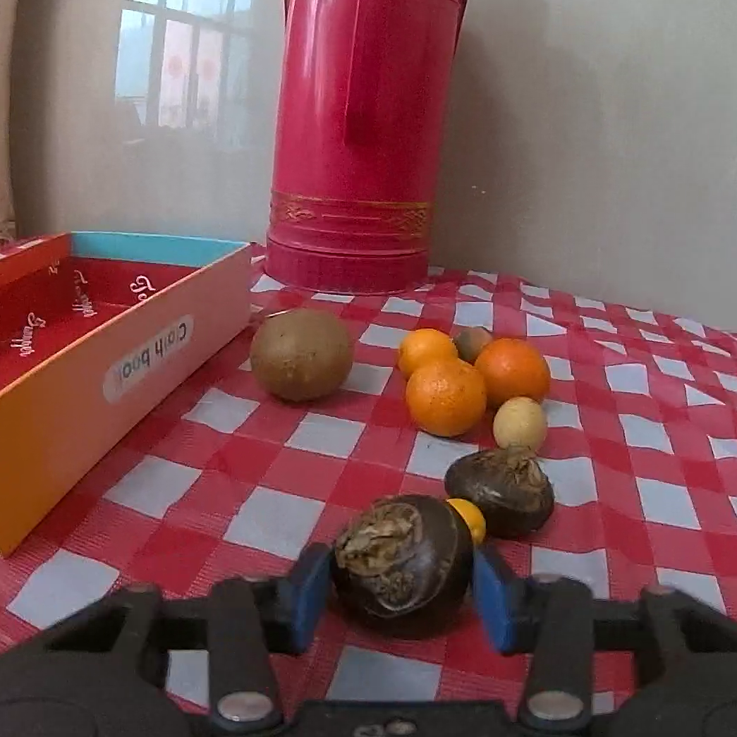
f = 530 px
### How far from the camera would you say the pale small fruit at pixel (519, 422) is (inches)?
9.2

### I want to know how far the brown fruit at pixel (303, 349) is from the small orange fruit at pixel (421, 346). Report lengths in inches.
2.6

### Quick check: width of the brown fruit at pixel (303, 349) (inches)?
2.0

